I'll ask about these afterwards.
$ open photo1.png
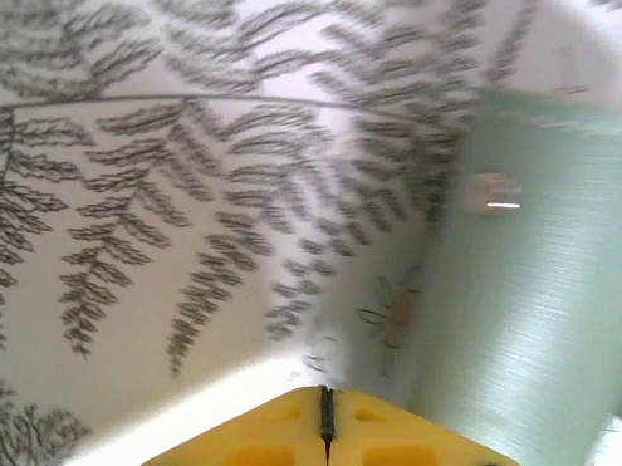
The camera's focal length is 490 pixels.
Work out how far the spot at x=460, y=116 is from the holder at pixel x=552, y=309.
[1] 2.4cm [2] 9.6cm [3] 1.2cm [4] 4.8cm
4

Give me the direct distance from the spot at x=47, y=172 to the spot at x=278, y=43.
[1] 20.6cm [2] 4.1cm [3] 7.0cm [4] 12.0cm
2

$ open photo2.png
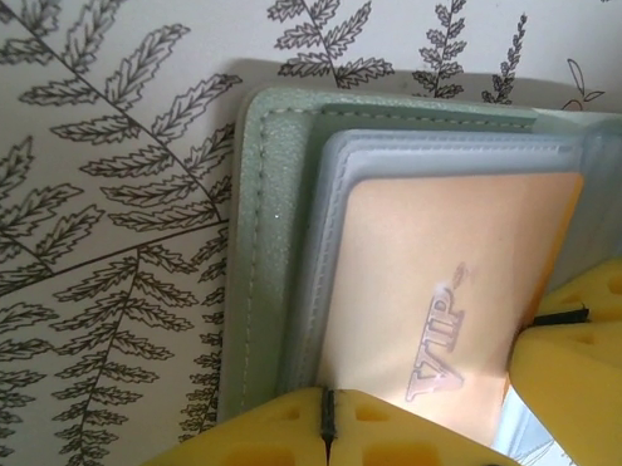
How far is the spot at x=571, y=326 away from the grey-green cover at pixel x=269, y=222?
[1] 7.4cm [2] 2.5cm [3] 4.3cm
1

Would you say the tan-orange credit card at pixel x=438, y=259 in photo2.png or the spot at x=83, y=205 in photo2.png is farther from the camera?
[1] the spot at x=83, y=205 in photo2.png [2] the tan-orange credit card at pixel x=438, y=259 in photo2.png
2

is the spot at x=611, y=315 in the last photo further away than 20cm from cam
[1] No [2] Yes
1

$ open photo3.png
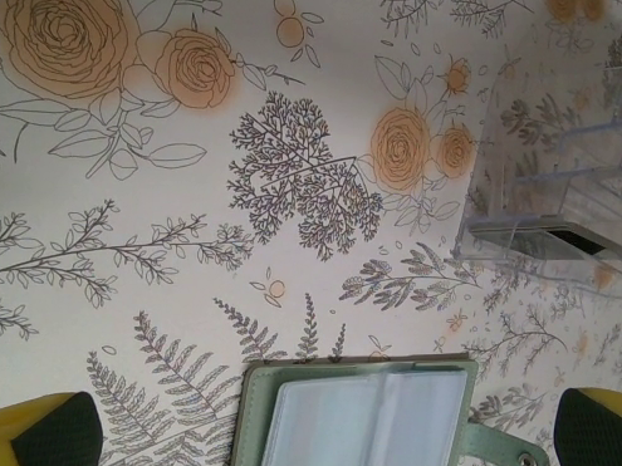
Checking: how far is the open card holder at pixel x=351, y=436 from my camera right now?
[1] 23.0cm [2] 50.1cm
1

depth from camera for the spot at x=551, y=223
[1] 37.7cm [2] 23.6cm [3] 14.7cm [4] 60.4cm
2

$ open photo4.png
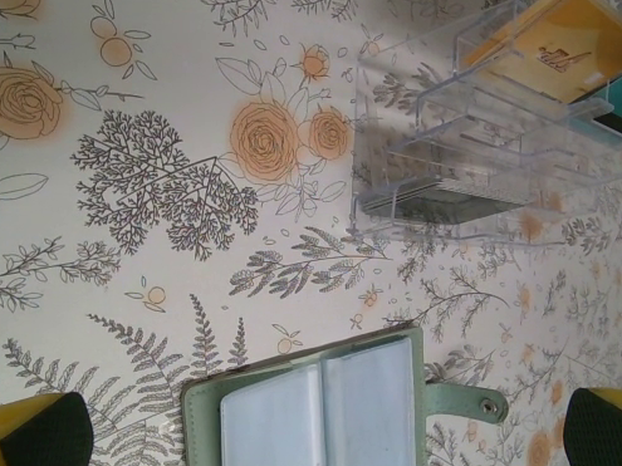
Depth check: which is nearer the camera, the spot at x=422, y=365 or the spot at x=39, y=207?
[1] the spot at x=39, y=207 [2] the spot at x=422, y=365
1

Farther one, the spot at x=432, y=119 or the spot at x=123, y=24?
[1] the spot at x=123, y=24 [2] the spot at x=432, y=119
2

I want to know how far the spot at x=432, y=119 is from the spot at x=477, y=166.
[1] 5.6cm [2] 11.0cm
1

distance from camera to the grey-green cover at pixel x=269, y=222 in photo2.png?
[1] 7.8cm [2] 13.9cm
1

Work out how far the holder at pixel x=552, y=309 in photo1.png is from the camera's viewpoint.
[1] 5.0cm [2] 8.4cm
2

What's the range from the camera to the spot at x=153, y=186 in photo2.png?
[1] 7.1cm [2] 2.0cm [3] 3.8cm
1

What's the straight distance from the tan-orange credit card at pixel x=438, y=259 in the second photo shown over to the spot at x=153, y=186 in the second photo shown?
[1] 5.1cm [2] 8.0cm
1

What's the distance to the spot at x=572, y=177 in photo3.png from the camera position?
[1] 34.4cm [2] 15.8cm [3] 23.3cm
3

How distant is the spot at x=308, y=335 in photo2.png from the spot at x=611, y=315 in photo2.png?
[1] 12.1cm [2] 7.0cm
2

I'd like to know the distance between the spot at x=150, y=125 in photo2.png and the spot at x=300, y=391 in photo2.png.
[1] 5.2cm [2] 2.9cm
1

